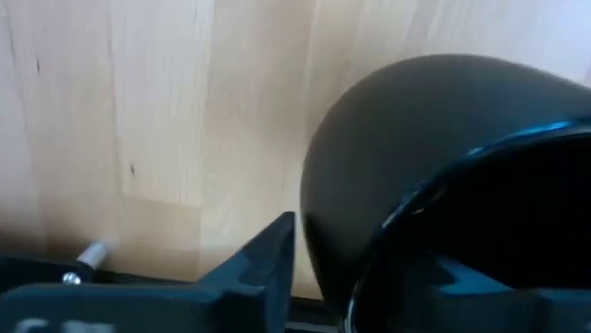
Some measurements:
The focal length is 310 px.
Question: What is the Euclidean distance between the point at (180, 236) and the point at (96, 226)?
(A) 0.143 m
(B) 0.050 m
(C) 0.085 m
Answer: B

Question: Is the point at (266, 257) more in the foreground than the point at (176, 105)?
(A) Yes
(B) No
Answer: A

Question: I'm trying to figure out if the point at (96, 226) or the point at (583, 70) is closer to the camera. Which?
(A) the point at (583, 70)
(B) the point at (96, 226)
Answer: A

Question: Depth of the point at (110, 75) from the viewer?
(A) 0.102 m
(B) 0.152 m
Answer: B

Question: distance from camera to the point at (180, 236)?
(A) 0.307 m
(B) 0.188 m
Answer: B

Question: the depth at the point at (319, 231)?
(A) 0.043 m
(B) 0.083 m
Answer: B

